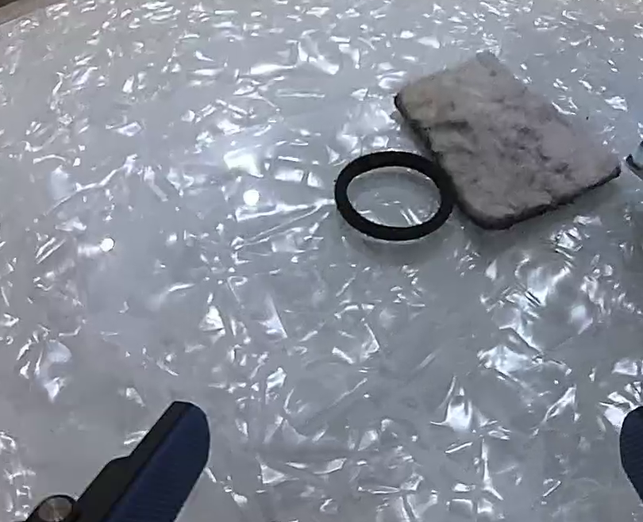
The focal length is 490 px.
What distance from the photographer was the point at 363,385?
165 mm

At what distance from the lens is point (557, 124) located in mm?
217

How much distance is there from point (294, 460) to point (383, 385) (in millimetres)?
41

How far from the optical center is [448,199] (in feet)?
0.645

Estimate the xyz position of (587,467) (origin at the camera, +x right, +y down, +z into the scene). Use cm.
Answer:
(9.4, 7.7, 14.7)

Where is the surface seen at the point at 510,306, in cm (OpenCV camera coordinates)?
(7.4, 1.8, 18.0)

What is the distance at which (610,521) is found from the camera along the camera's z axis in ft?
0.447

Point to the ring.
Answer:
(394, 205)

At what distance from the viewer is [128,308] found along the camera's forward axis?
178 millimetres

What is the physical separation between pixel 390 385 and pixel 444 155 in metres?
0.103

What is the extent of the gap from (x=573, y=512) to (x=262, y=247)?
0.155m

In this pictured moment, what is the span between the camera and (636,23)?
30.2cm

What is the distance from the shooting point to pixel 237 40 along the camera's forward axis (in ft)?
0.842

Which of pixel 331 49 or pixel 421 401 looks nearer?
pixel 421 401

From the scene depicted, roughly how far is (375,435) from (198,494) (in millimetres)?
64

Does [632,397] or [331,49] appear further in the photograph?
[331,49]

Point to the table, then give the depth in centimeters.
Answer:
(126, 208), 20.0 centimeters

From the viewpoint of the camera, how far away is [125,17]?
272mm

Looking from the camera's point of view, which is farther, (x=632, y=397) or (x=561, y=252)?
(x=561, y=252)
